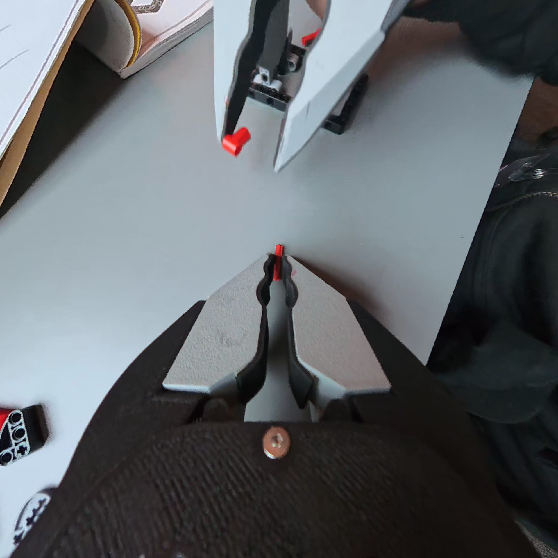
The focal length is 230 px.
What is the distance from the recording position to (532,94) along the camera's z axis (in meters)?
1.06

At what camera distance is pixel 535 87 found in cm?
107.2

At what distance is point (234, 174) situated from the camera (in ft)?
0.55

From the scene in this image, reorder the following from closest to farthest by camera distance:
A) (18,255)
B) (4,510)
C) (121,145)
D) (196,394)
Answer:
(196,394) < (4,510) < (18,255) < (121,145)

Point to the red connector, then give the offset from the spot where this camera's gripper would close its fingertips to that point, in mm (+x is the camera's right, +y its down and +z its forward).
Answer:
[236, 140], offset (-21, -56, -32)

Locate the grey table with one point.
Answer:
[151,226]

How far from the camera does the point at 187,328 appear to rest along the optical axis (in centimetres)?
8.3

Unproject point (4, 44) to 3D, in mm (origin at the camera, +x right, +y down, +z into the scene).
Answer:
(-166, -142, 142)

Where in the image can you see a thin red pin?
[277,265]

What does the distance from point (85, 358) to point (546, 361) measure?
251mm

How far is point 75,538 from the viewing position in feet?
0.12

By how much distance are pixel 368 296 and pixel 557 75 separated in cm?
25.0

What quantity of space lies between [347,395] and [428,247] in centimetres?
14.2

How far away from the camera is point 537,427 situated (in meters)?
0.16

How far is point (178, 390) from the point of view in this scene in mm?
64

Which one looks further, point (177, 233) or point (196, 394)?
point (177, 233)

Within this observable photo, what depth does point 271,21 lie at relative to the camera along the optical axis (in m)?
0.12

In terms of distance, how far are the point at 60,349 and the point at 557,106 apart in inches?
71.93

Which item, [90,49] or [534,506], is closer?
[90,49]

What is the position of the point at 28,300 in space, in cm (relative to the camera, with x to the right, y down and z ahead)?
(-15.1, 1.3, 14.1)
